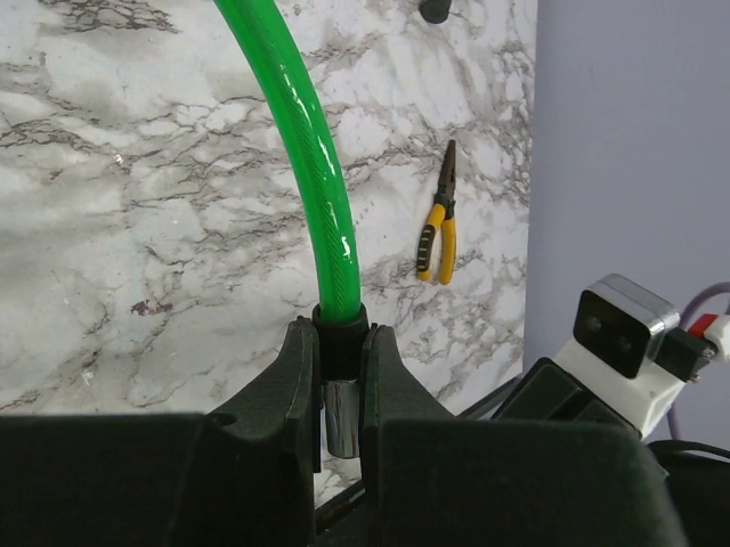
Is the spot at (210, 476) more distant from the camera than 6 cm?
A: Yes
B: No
B
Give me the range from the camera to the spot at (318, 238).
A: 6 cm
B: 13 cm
B
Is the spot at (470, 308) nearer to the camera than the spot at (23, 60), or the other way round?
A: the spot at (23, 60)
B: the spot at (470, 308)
A
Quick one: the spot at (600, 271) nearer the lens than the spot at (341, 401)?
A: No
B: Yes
A
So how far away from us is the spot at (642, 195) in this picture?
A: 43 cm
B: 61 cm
B
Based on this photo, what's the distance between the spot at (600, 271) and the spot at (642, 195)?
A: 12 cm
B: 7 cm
A
